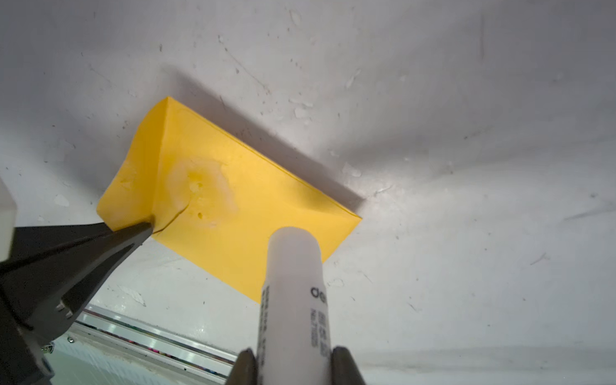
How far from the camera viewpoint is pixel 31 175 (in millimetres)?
208

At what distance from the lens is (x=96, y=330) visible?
1.034ft

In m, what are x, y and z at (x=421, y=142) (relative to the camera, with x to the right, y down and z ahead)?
(0.050, -0.020, 0.128)

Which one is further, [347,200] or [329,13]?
[347,200]

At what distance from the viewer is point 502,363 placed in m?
0.173

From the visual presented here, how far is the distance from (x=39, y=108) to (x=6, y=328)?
5.19 inches

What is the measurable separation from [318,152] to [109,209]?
0.409ft

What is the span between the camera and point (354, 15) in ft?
0.371

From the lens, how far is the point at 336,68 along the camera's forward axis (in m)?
0.123

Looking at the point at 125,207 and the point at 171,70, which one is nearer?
the point at 171,70

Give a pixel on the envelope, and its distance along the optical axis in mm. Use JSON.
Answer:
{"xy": [268, 207], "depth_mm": 155}

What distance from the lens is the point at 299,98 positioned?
13.2 centimetres

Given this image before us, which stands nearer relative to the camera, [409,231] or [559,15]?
[559,15]

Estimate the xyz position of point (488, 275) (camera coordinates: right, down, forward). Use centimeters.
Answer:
(9.3, 4.0, 14.9)

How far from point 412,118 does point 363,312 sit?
0.119m

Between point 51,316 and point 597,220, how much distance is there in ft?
0.869

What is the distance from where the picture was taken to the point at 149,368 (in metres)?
0.312

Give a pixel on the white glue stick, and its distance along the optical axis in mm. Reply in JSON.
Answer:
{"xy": [294, 302], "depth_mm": 89}

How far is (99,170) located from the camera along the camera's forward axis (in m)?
0.186
